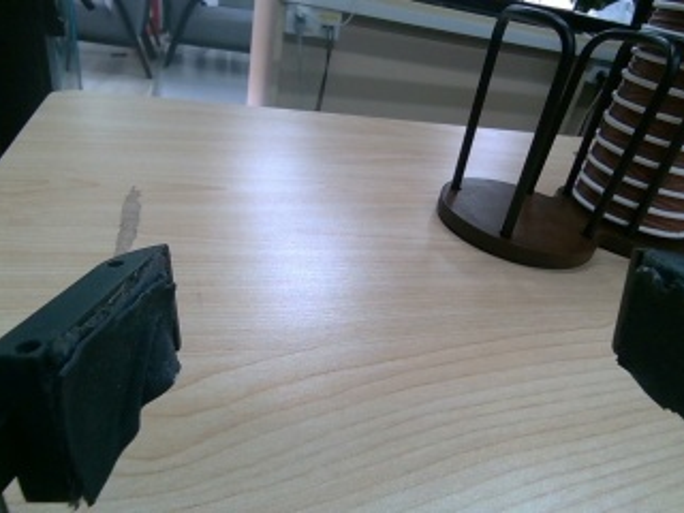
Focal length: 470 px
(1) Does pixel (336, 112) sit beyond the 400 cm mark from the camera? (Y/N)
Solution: N
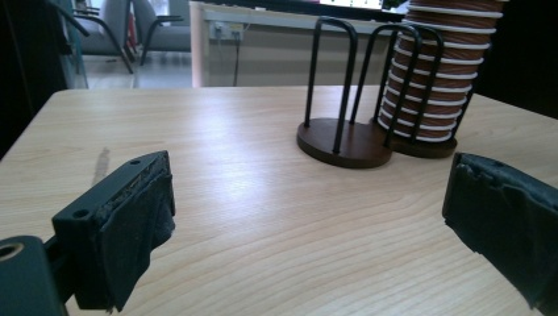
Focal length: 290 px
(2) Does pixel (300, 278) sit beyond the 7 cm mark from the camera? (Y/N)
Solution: Y
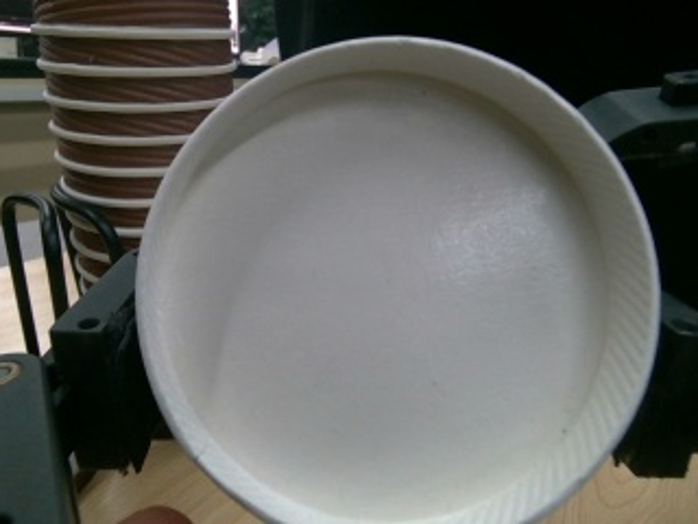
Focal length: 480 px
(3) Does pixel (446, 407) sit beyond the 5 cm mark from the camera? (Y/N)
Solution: Y
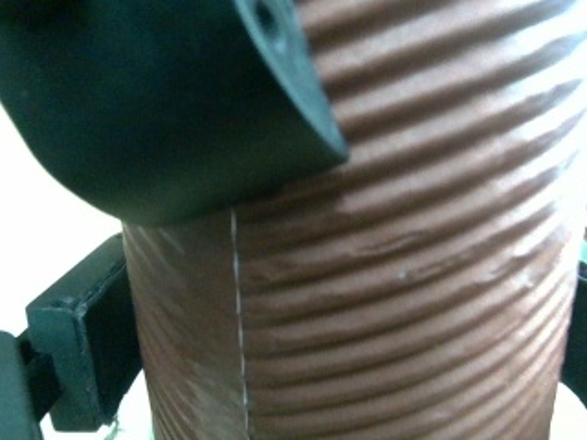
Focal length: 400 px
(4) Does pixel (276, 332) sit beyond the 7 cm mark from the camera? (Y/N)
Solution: N
